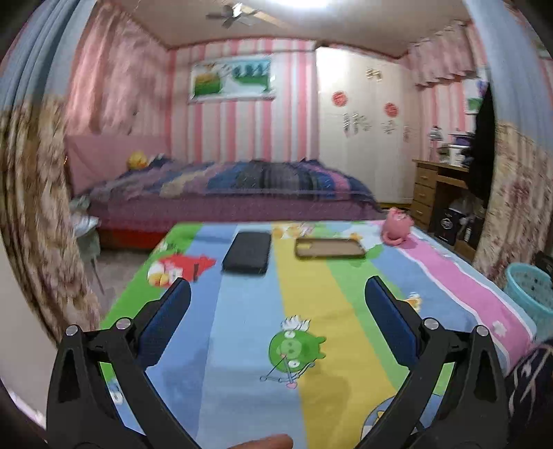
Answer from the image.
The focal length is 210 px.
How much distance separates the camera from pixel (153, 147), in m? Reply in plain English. Approximately 2.47 meters.
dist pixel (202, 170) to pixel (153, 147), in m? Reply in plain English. Close to 1.43 meters.
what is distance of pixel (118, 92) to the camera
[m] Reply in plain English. About 1.52 meters from the camera.
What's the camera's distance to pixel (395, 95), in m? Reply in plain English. Its depth is about 2.23 meters.
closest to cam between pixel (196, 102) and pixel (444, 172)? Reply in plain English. Pixel (444, 172) is closer.
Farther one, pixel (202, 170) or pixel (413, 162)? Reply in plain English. Pixel (413, 162), by depth.
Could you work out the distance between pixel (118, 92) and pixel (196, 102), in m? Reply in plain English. My estimate is 1.35 meters.
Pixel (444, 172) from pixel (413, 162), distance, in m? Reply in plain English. Around 0.99 meters, point to point.
